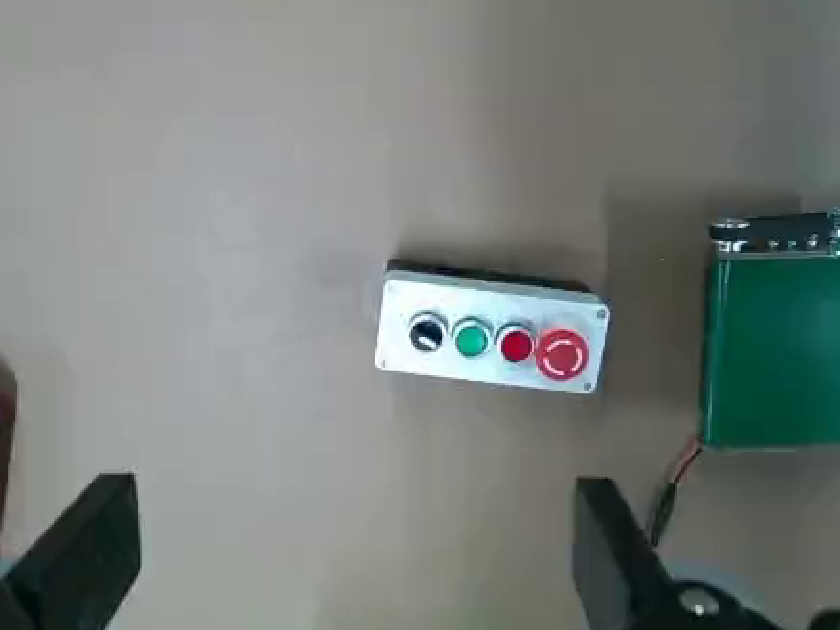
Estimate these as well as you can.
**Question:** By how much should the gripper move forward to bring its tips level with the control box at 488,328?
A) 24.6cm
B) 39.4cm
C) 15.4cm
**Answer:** B)

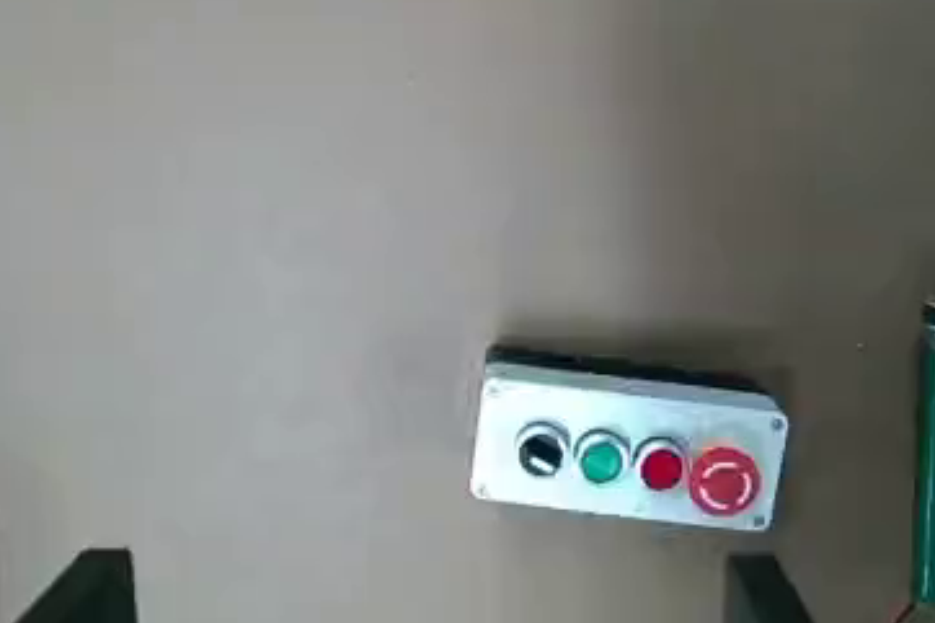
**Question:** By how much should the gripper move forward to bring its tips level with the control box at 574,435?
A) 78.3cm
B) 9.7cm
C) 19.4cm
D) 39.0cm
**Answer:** D)

